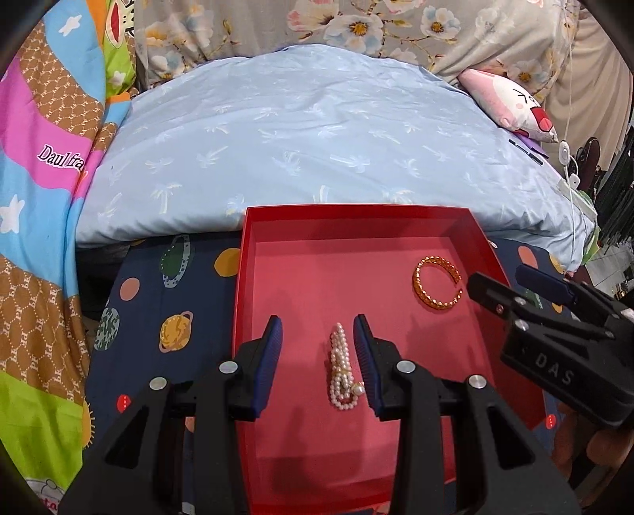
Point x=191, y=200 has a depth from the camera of 23.1 centimeters.
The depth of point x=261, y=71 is 56.5 centimeters.
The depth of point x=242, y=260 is 18.5 centimeters.
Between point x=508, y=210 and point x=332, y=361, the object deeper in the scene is point x=508, y=210.
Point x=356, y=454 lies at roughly 14.0 centimeters from the camera.
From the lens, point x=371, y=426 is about 15.5 centimeters away.
